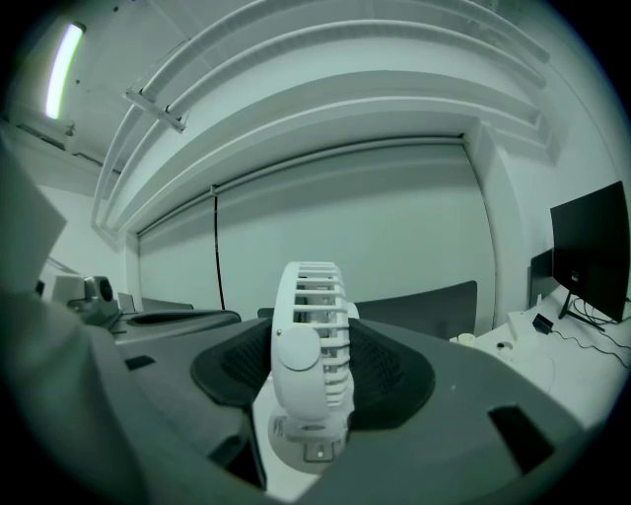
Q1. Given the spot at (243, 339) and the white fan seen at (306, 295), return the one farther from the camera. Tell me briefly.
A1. The white fan seen at (306, 295), I'd say.

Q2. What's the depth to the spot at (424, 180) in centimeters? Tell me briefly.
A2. 65.3 cm, roughly.

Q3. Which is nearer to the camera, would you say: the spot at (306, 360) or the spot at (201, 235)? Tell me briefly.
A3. The spot at (306, 360).

